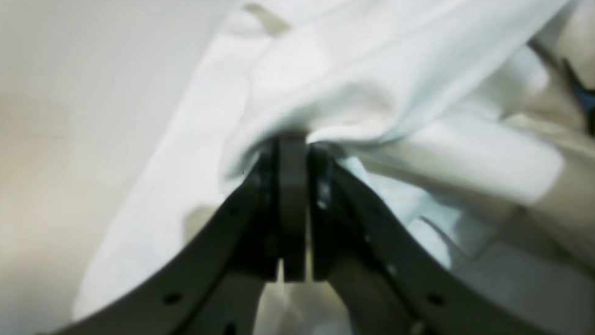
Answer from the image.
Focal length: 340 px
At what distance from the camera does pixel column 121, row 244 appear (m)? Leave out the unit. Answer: 0.148
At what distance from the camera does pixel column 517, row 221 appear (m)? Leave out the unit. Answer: 0.131
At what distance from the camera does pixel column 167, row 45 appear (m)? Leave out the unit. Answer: 0.155
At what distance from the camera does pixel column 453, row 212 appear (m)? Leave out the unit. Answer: 0.132
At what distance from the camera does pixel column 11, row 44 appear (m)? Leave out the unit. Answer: 0.158
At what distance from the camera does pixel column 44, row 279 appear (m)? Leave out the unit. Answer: 0.150
